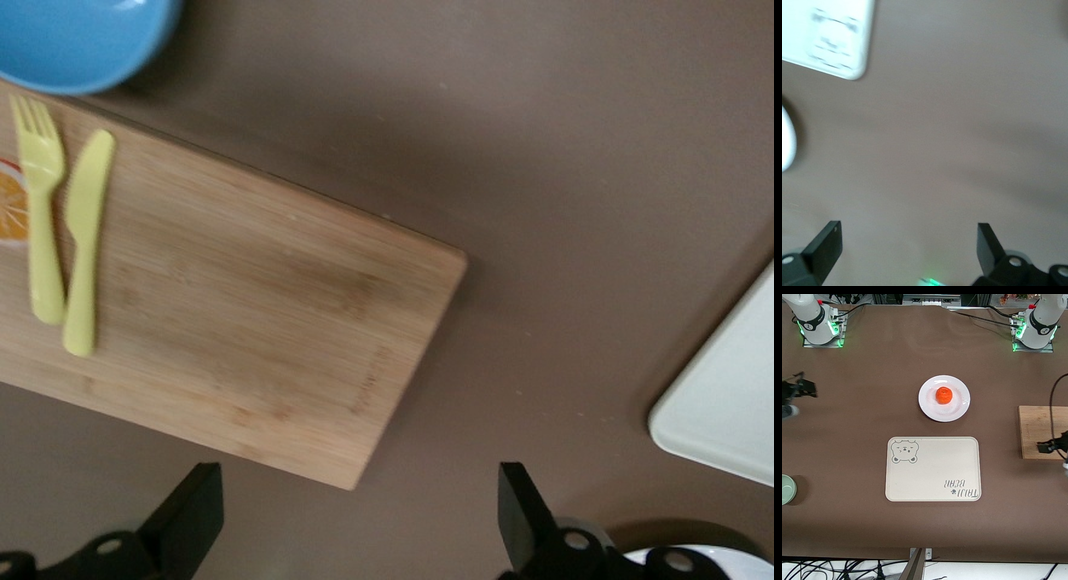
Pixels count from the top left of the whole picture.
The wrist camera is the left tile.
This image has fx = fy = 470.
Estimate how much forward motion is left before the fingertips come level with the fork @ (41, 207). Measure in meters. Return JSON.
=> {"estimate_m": 0.142}
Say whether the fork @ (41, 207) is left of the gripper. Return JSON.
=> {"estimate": true}
